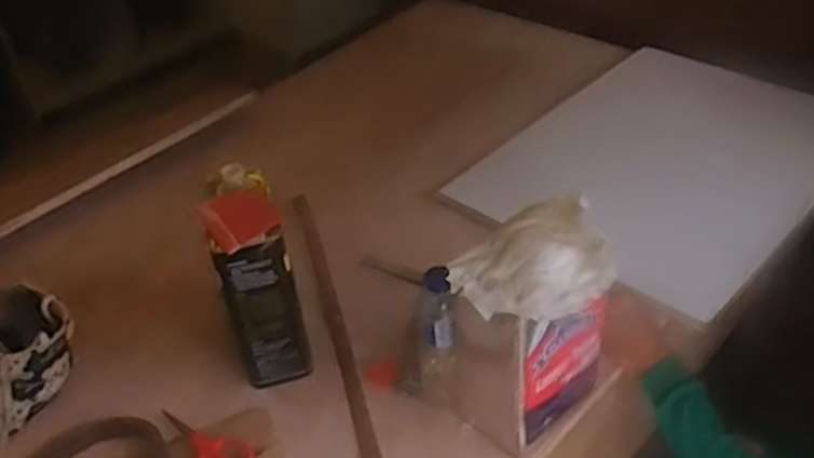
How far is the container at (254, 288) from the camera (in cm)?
102.6
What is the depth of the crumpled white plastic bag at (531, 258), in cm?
84.4
